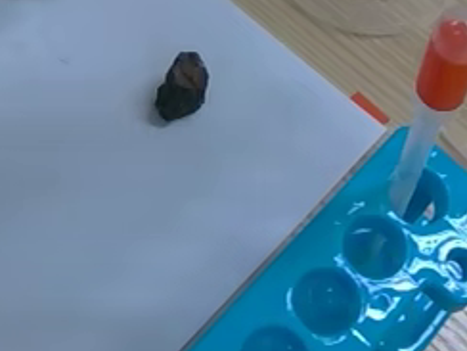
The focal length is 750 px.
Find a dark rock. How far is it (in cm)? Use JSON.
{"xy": [182, 93], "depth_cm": 30.4}
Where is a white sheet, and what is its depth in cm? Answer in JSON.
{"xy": [81, 234], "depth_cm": 28.5}
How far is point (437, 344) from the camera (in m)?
0.28
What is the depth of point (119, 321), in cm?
27.1
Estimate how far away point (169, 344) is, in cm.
27.0
